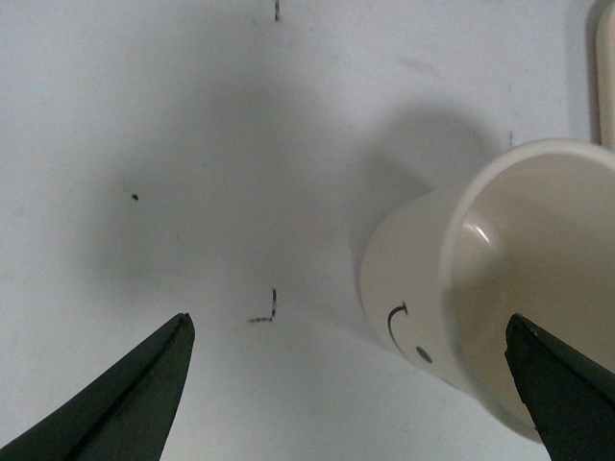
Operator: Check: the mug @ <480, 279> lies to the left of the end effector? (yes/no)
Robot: No.
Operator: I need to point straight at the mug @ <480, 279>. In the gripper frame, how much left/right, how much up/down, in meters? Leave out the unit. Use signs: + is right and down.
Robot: [0.085, 0.053]
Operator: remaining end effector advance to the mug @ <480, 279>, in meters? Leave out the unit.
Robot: 0.089
